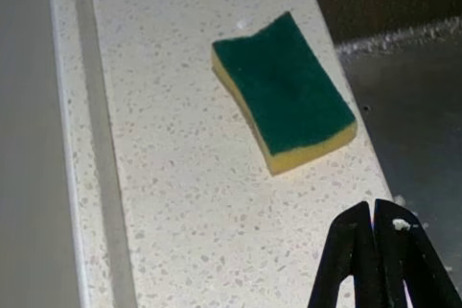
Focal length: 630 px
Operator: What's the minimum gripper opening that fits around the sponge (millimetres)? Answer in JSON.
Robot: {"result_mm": 57}
